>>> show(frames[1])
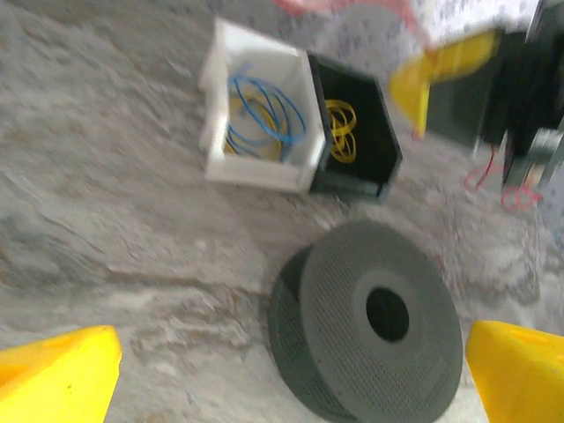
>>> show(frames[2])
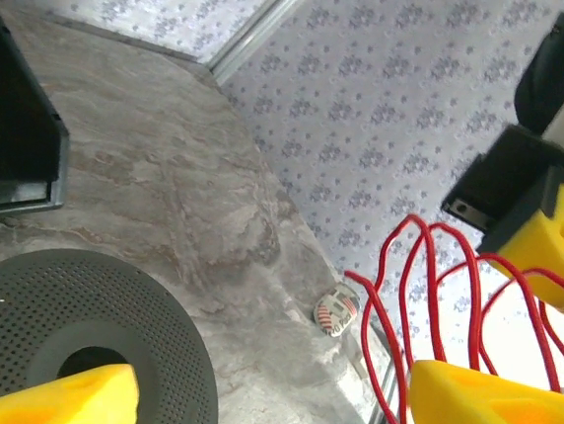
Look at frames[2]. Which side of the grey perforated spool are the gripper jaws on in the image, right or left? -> right
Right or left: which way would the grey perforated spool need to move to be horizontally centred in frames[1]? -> left
